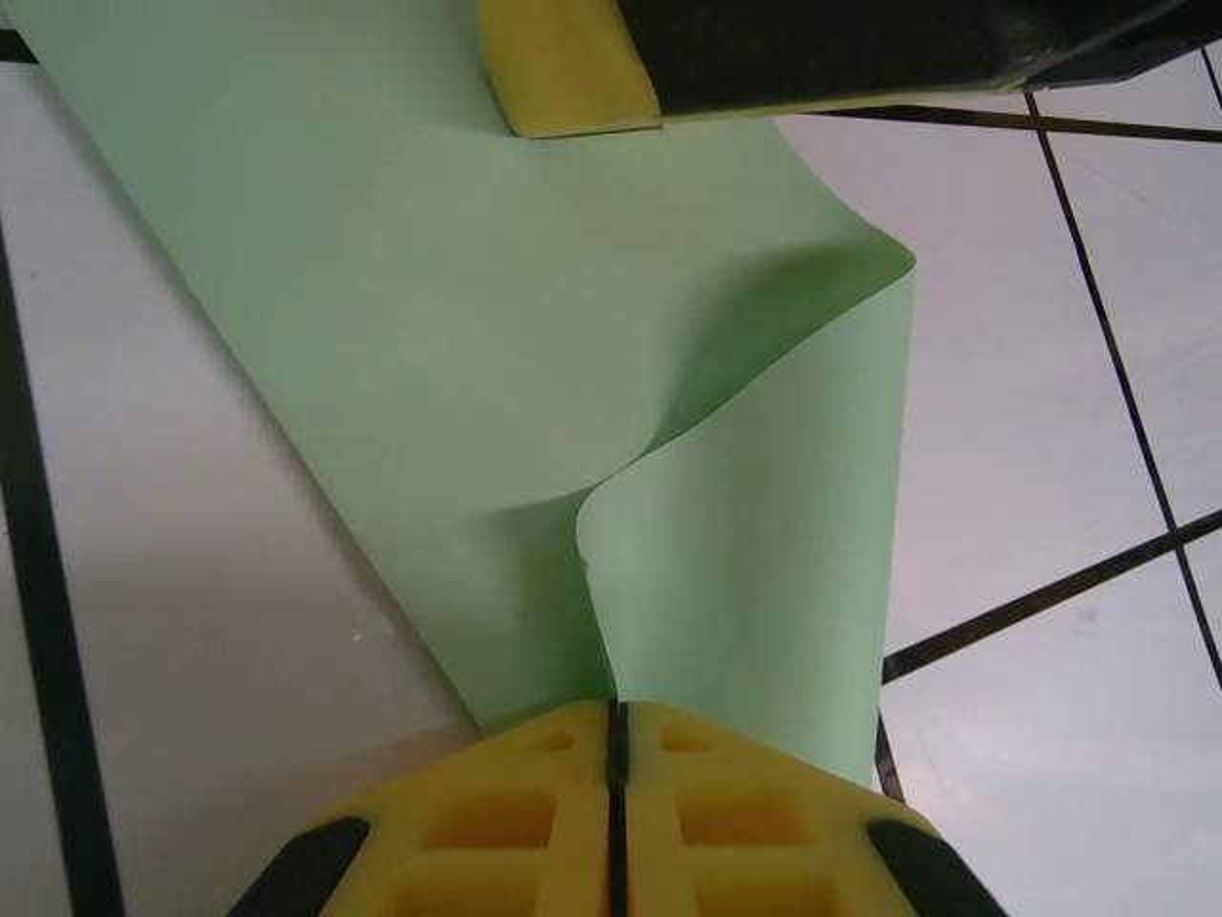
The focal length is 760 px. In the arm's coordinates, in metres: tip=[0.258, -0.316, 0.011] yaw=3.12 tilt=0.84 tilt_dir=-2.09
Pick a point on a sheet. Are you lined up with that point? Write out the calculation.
Sheet: at (440, 344)
Where the gripper would land, going straight down: (602, 735)
Error right in the image: about -0.024 m
Error up in the image: about 0.049 m
Image right, in the arm's axes = (cos(yaw), sin(yaw)) = (cos(3.12), sin(3.12)) = (-1.000, 0.022)
Image up, in the arm's axes = (-sin(yaw), cos(yaw)) = (-0.022, -1.000)
Move = error right * image right + error up * image up = -0.024 * (-1.000, 0.022) + 0.049 * (-0.022, -1.000) = (0.023, -0.050) m
New position = tip + move = (0.258, -0.316) + (0.023, -0.050) = (0.281, -0.366) m
Length of the move = sqrt(0.023^2 + (-0.050)^2) = 0.055 m
Lined up (within 0.02 m)? 0.055 >= 0.02, so no
